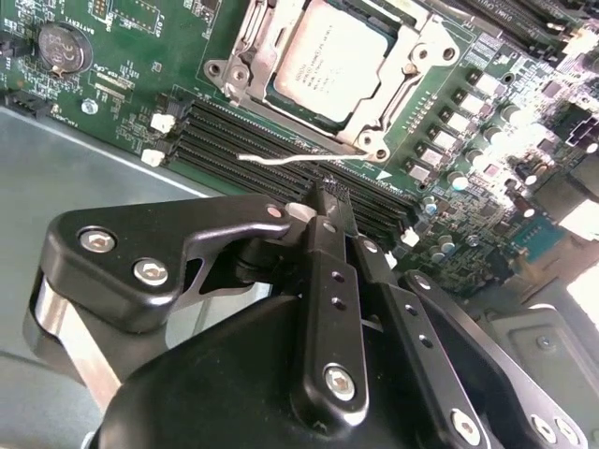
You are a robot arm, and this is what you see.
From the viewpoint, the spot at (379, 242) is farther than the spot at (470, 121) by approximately forty-four millimetres.
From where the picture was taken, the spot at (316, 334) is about seventy-three millimetres away.
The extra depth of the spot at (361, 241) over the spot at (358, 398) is sixty-seven millimetres.
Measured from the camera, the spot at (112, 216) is eighty-two millimetres away.
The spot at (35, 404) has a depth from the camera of one hundred four millimetres.
